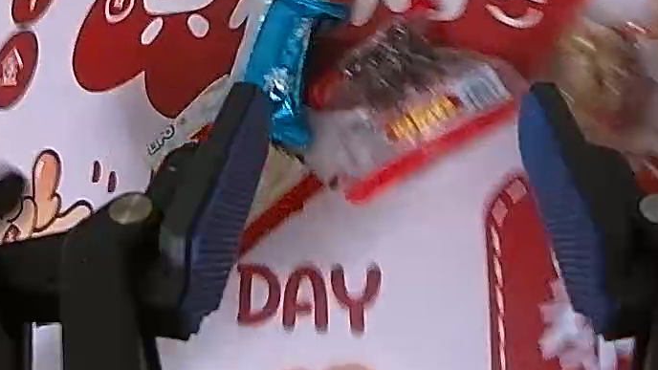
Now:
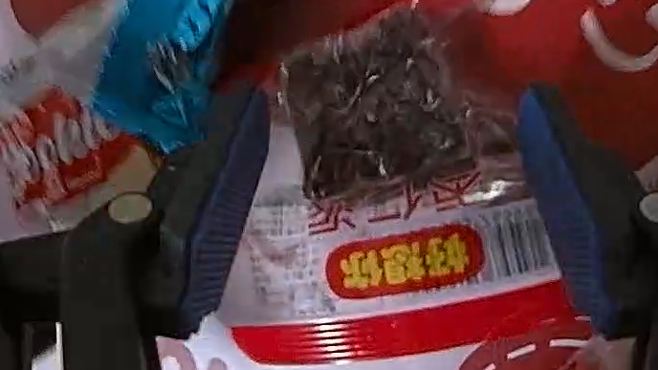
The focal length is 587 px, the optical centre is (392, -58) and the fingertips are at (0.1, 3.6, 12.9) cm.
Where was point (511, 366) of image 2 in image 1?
[513, 198]
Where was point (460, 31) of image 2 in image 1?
[427, 28]
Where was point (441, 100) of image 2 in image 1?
[423, 51]
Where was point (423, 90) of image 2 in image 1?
[413, 50]
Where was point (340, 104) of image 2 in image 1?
[375, 71]
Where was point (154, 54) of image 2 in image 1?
[268, 83]
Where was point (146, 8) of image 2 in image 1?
[257, 67]
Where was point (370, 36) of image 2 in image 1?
[381, 38]
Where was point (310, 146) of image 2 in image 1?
[364, 97]
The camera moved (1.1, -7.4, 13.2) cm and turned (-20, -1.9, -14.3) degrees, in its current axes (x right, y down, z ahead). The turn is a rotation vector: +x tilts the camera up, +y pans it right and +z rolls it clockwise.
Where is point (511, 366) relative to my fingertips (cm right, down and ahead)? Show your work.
In image 1: (513, 198)
Lens distortion: too large to triangulate
Estimated depth ≈ 12.2 cm
Right of the camera ≈ 3.1 cm
Down from the camera ≈ 11.1 cm
From the fingertips = (right, down, depth) − fingertips = (3.1, 11.1, 12.2) − (0.1, 3.6, 12.9) = (3.0, 7.5, -0.7) cm
Between the fingers? no
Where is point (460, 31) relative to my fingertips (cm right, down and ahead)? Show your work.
In image 1: (427, 28)
Lens distortion: small
With the camera's turn undone = (427, 28) rotated by (20, 1.9, 14.3) degrees = (450, -168)
Shift in y = -168 − 31 = -199 px
Pixels from centre = -168 − (-58) = -110 px
Depth = (focal length × move down − pixels from centre × move ahead) / shift = (587 × (-7.4) − (-110) × 13.2) / (-199) = (-4343.8 − (-1452)) / (-199) = -2891.8 / (-199) = 14.5 cm
Right of the camera = (x − centre x) × depth / focal length = (460 − 392) × 14.5 / 587 = 1.7 cm
Down from the camera = (y − centre y) × depth / focal length = (31 − (-58)) × 14.5 / 587 = 2.2 cm
From the fingertips = (right, down, depth) − fingertips = (1.7, 2.2, 14.5) − (0.1, 3.6, 12.9) = (1.6, -1.4, 1.6) cm
Between the fingers? no
